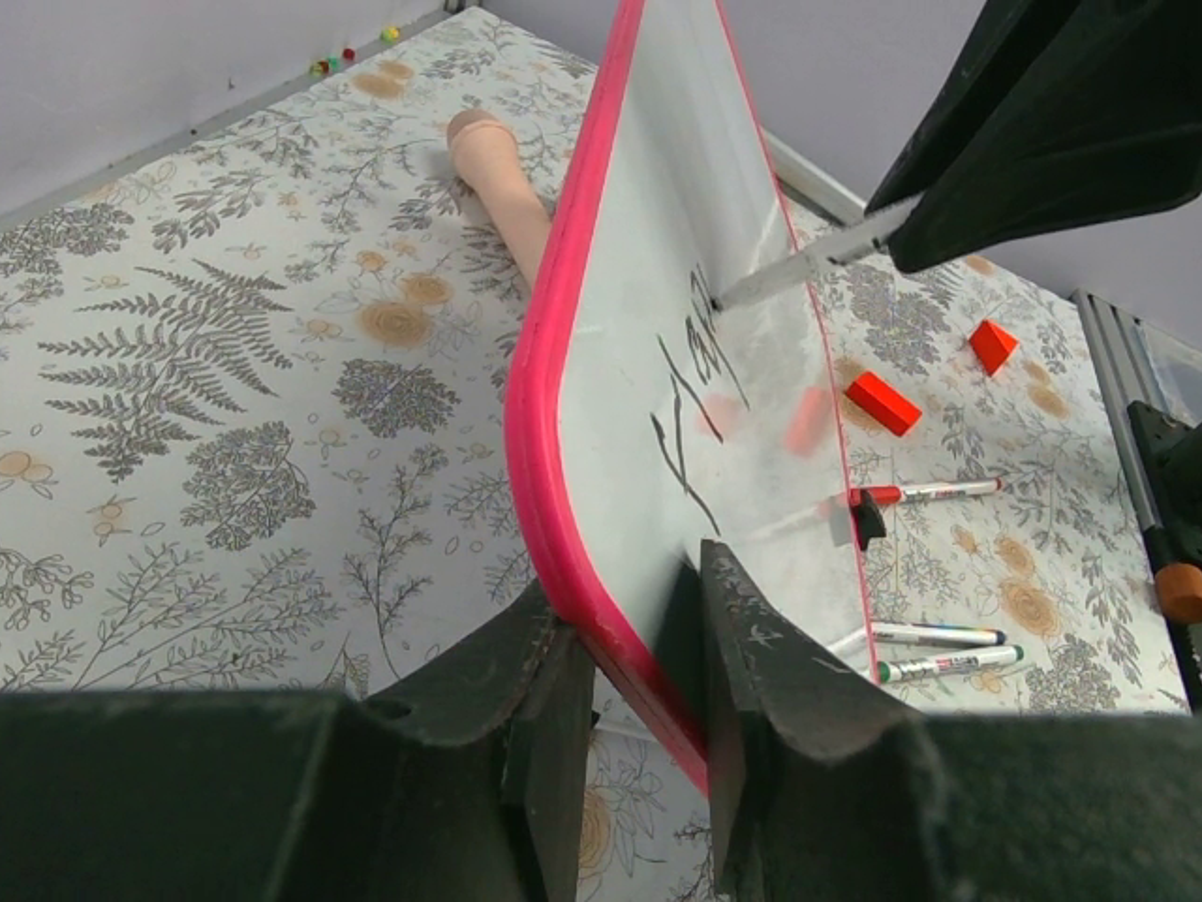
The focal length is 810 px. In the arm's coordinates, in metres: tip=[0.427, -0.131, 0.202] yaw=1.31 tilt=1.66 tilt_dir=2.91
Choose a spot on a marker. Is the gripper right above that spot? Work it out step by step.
Marker: at (958, 662)
Spot straight below the gripper: (643, 561)
Offset right in the image ≈ 0.237 m
Offset up in the image ≈ 0.137 m, ignoring height (the point only appears below the landing spot because of the viewpoint)
Image right, in the arm's axes = (cos(yaw), sin(yaw)) = (cos(1.31), sin(1.31)) = (0.258, 0.966)
Image up, in the arm's axes = (-sin(yaw), cos(yaw)) = (-0.966, 0.258)
Move = offset right × image right + offset up × image up = 0.237 × (0.258, 0.966) + 0.137 × (-0.966, 0.258) = (-0.071, 0.264) m
Target = tip + move = (0.427, -0.131) + (-0.071, 0.264) = (0.356, 0.133) m
Length of the move = √((-0.071)² + 0.264²) = 0.273 m
Lined up (within 0.02 m)? 0.273 ≥ 0.02, so no
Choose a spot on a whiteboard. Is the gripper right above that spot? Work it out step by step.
Whiteboard: at (671, 418)
Spot straight below the gripper: (643, 561)
Offset right in the image ≈ 0.001 m
Offset up in the image ≈ 0.026 m
Image right, in the arm's axes = (cos(yaw), sin(yaw)) = (cos(1.31), sin(1.31)) = (0.258, 0.966)
Image up, in the arm's axes = (-sin(yaw), cos(yaw)) = (-0.966, 0.258)
Move = offset right × image right + offset up × image up = 0.001 × (0.258, 0.966) + 0.026 × (-0.966, 0.258) = (-0.025, 0.008) m
Target = tip + move = (0.427, -0.131) + (-0.025, 0.008) = (0.402, -0.123) m
Length of the move = √((-0.025)² + 0.008²) = 0.026 m
Lined up (within 0.02 m)? 0.026 ≥ 0.02, so no
